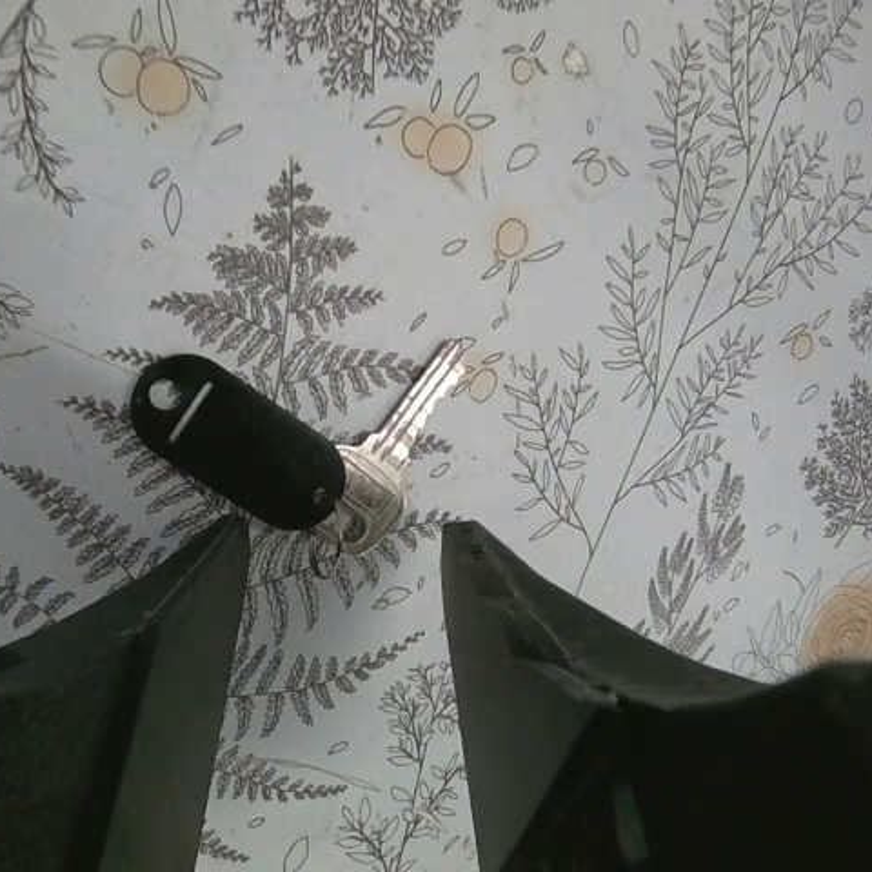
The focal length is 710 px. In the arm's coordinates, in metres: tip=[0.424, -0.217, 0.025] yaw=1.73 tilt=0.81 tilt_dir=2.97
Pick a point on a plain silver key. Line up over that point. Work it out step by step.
Plain silver key: pixel (373, 504)
Where the gripper would land: (327, 523)
Error right in the picture ≈ 0.011 m
Error up in the picture ≈ 0.003 m
Picture right, in the arm's axes = (cos(yaw), sin(yaw)) = (cos(1.73), sin(1.73)) = (-0.159, 0.987)
Picture up, in the arm's axes = (-sin(yaw), cos(yaw)) = (-0.987, -0.159)
Move = error right × picture right + error up × picture up = 0.011 × (-0.159, 0.987) + 0.003 × (-0.987, -0.159) = (-0.005, 0.010) m
Target = tip + move = (0.424, -0.217) + (-0.005, 0.010) = (0.419, -0.207) m
Length of the move = √((-0.005)² + 0.010²) = 0.011 m
Already lined up (within 0.02 m)? 0.011 < 0.02, so yes
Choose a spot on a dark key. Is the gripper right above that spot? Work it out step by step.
Dark key: pixel (215, 427)
Where the gripper would land: (327, 523)
Error right in the picture ≈ -0.025 m
Error up in the picture ≈ 0.022 m
Picture right, in the arm's axes = (cos(yaw), sin(yaw)) = (cos(1.73), sin(1.73)) = (-0.159, 0.987)
Picture up, in the arm's axes = (-sin(yaw), cos(yaw)) = (-0.987, -0.159)
Move = error right × picture right + error up × picture up = -0.025 × (-0.159, 0.987) + 0.022 × (-0.987, -0.159) = (-0.018, -0.028) m
Target = tip + move = (0.424, -0.217) + (-0.018, -0.028) = (0.406, -0.245) m
Length of the move = √((-0.018)² + (-0.028)²) = 0.033 m
Lined up (within 0.02 m)? 0.033 ≥ 0.02, so no
